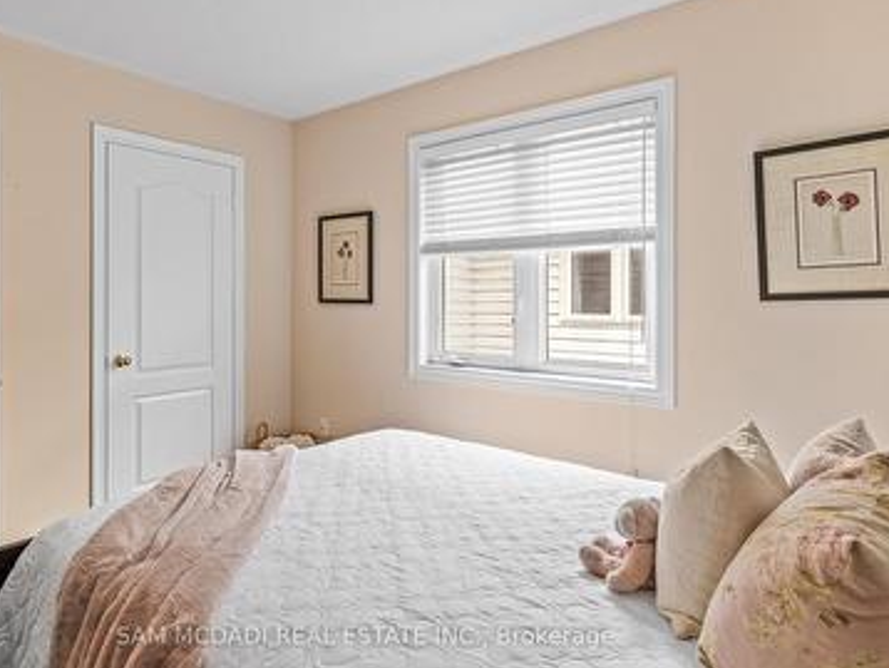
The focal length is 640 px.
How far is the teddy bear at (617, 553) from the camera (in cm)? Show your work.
Opposite edges: (626, 500), (626, 593)
Actual span ~ 19.6 cm
Span in pixels = 593 - 500 = 93 px
Distance from the camera = focal length * actual span / span in pixels = 640 * 19.6 / 93 = 134.9 cm
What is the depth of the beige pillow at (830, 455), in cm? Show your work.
Opposite edges: (787, 476), (870, 434)
Actual span ~ 19.5 cm
Span in pixels = sqrt((870 - 787)**2 + (476 - 434)**2) = 93 px
Distance from the camera = focal length * actual span / span in pixels = 640 * 19.5 / 93 = 134.2 cm
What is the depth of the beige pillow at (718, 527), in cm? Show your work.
Opposite edges: (763, 435), (655, 604)
Actual span ~ 36.4 cm
Span in pixels = sqrt((763 - 655)**2 + (604 - 435)**2) = 201 px
Distance from the camera = focal length * actual span / span in pixels = 640 * 36.4 / 201 = 115.9 cm
